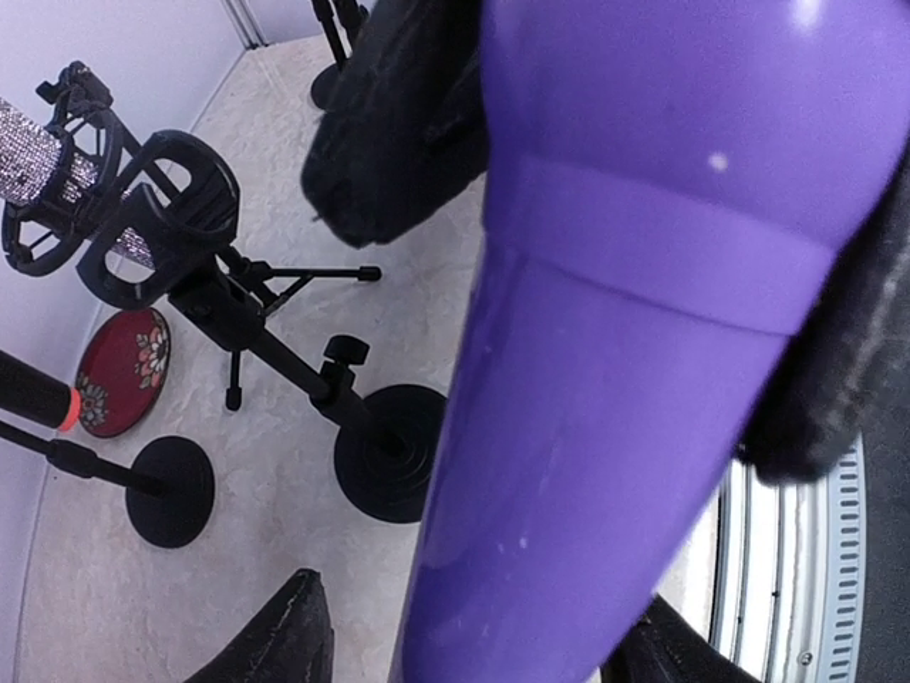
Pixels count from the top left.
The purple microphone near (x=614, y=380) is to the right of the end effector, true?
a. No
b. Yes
b. Yes
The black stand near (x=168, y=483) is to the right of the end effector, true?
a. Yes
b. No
b. No
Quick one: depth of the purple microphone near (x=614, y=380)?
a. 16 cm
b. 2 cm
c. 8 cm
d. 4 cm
d. 4 cm
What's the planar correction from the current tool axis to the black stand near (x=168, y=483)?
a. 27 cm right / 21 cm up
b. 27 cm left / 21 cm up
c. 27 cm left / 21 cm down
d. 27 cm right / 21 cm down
c. 27 cm left / 21 cm down
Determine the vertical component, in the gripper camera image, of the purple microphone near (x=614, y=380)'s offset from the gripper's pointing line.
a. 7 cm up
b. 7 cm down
a. 7 cm up
